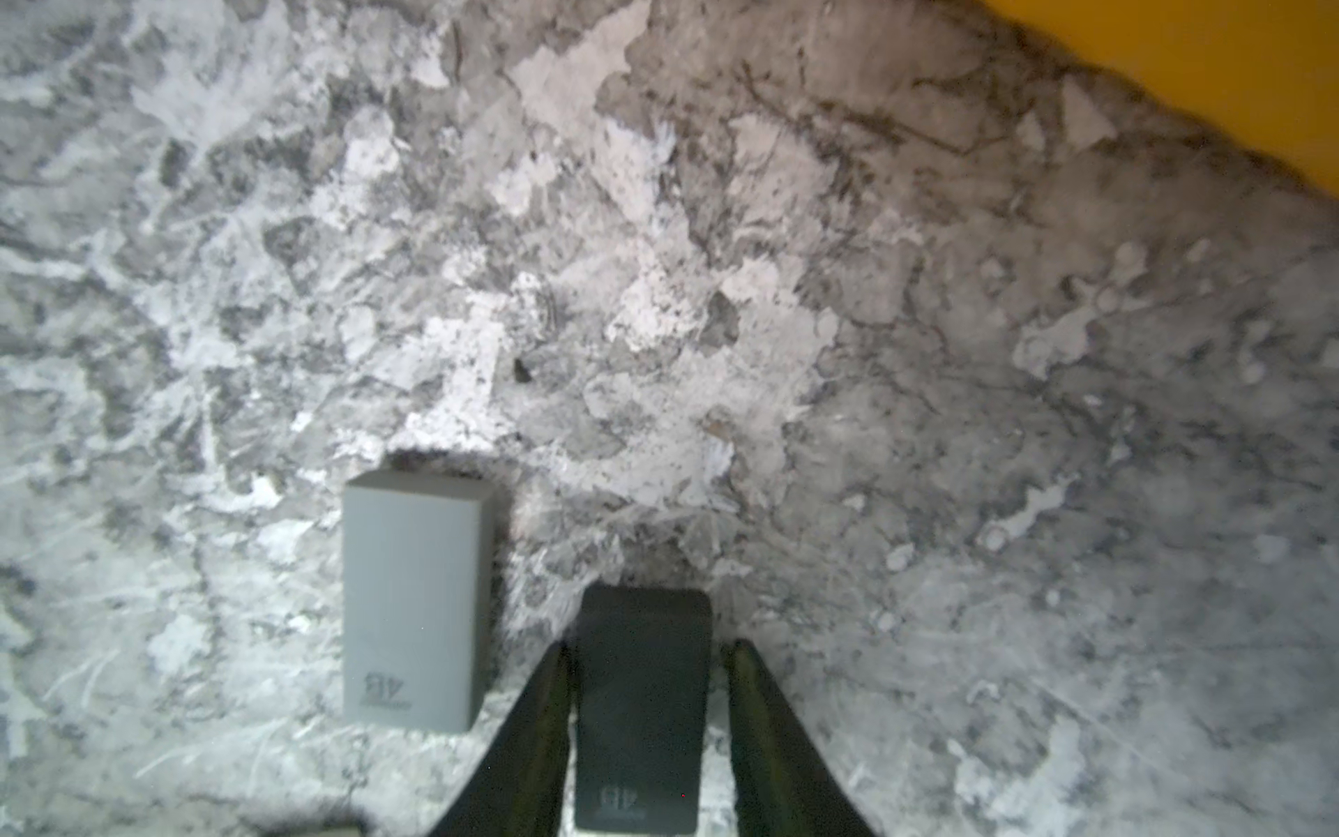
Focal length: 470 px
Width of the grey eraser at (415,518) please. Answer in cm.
2.5 cm
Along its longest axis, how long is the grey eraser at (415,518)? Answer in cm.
4.5 cm
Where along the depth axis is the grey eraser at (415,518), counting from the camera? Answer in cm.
8.2 cm
